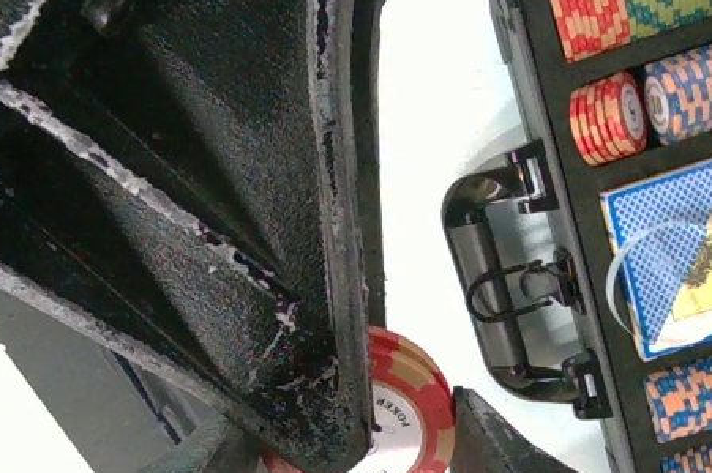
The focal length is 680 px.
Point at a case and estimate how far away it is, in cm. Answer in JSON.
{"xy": [539, 178], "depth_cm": 34.0}
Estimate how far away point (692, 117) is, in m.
0.316
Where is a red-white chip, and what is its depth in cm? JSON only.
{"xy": [398, 472], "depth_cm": 13.5}
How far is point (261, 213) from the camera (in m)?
0.100
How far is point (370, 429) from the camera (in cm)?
11.5
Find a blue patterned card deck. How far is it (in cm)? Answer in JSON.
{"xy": [678, 223], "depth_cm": 33.0}
